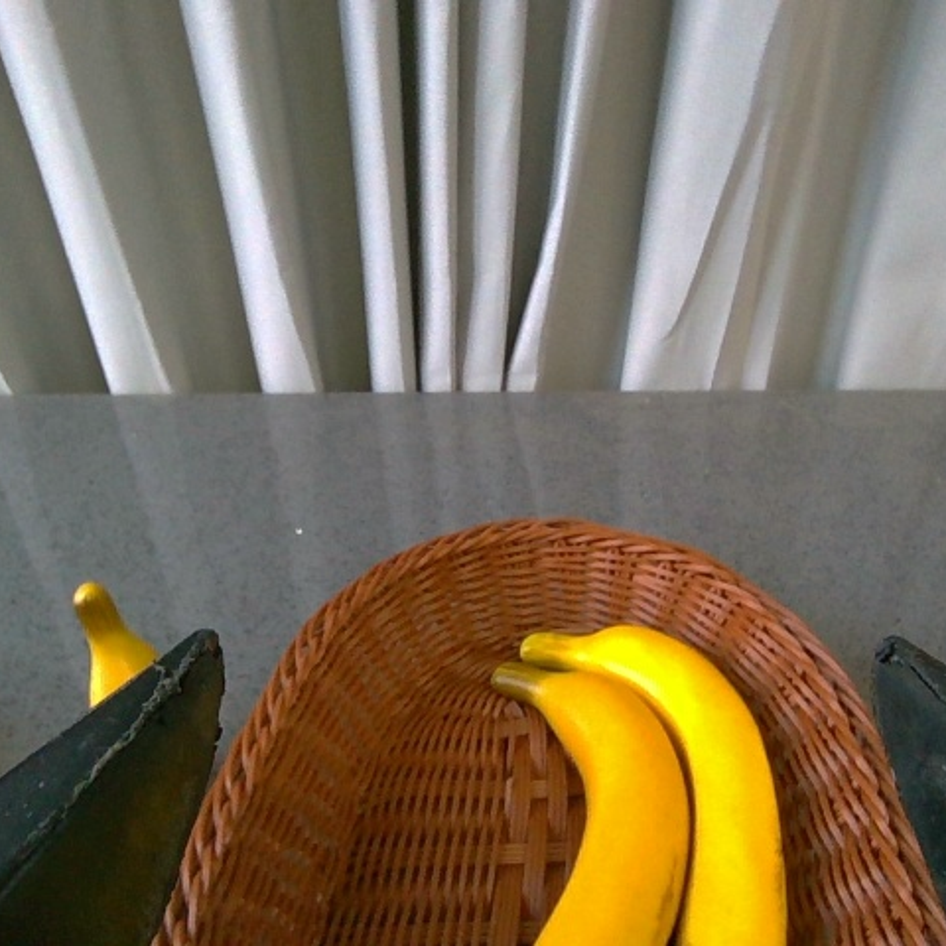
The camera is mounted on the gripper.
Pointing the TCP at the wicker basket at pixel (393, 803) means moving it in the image down.
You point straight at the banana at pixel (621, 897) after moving 3.7 cm right and 17.4 cm down.
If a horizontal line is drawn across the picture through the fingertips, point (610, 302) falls above it.
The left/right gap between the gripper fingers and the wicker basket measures 4.7 cm left.
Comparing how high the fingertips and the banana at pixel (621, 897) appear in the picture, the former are higher.
